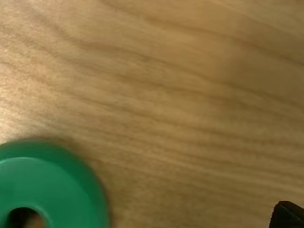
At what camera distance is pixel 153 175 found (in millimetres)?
134

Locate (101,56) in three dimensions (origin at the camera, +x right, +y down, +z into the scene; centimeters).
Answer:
(-2.0, -2.3, 12.9)

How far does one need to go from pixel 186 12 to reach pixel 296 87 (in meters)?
0.055

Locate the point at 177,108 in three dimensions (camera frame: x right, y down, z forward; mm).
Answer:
(10, -2, 135)

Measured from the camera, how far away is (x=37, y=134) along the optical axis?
12.6 cm

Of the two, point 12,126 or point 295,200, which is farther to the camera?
point 295,200

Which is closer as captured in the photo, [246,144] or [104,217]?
[104,217]

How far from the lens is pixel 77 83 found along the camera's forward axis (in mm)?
128

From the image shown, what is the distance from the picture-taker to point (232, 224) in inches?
5.53

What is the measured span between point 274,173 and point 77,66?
0.299 ft

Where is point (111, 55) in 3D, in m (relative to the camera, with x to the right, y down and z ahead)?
(-0.016, -0.023, 0.129)

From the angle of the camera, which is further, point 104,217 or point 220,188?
point 220,188

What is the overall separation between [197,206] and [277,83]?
0.196 ft

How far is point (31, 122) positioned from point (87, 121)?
2.2 cm

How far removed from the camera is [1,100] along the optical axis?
12.3cm

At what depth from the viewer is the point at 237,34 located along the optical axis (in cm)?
13.7

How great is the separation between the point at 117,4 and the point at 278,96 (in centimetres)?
7.5

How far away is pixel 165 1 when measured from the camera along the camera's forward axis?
0.132 metres

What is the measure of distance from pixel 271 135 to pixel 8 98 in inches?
4.22

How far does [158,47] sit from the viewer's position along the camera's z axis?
0.434 feet

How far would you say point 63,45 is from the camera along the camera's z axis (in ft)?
0.414
